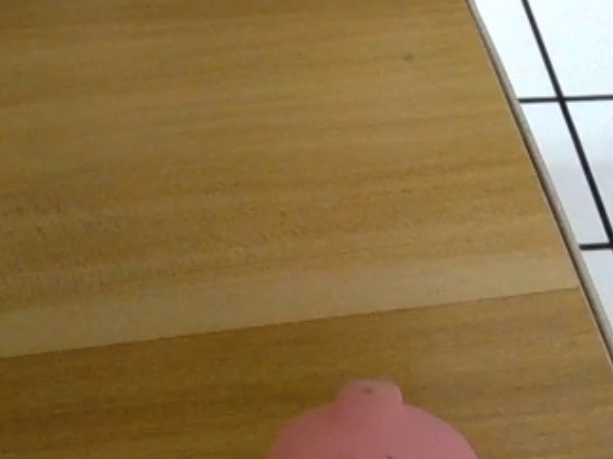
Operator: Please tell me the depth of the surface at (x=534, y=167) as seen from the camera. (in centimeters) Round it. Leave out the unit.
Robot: 16
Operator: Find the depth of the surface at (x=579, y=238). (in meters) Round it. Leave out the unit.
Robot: 0.35
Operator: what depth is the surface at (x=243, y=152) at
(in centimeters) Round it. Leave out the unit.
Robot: 16
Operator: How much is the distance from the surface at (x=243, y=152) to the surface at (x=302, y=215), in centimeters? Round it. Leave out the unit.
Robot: 2
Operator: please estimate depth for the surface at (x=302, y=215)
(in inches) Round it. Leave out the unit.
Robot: 6
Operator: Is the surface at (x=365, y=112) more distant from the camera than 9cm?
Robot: yep
